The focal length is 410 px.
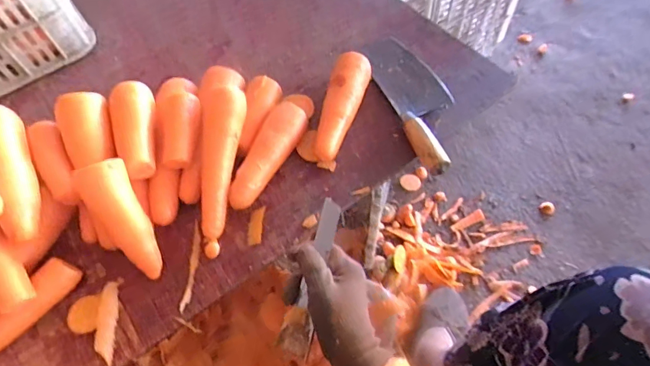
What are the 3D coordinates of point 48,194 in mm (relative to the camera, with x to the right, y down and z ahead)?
(-326, 14, 482)

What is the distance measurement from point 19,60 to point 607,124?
1175mm

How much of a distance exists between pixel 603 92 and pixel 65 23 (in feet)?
3.691

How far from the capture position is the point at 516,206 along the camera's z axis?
871 millimetres

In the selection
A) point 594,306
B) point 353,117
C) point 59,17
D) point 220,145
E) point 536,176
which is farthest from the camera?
point 536,176

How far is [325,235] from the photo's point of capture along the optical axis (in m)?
0.445

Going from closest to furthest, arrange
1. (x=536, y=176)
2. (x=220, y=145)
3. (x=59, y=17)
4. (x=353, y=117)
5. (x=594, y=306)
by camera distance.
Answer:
(x=594, y=306)
(x=220, y=145)
(x=353, y=117)
(x=59, y=17)
(x=536, y=176)

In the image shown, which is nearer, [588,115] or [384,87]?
[384,87]

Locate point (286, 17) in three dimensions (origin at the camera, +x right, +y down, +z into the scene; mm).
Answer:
(-67, -286, 708)

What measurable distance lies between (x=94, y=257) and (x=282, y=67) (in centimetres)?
38.2

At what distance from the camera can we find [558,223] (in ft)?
2.752

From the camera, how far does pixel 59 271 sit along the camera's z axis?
1.526 ft

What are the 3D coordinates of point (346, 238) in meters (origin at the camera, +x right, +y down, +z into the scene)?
(0.044, 0.114, 0.840)

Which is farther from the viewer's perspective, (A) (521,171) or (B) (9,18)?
(A) (521,171)

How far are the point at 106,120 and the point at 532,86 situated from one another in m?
0.959

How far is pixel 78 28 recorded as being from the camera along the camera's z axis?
26.56 inches

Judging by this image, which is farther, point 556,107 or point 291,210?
point 556,107

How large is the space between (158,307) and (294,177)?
0.228m

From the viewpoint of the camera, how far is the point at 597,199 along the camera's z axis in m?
0.852

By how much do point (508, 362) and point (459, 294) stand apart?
13.76 inches

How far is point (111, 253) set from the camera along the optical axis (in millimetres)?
510

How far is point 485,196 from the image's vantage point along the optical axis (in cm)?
89.3

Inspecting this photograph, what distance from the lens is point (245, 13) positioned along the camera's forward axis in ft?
2.340
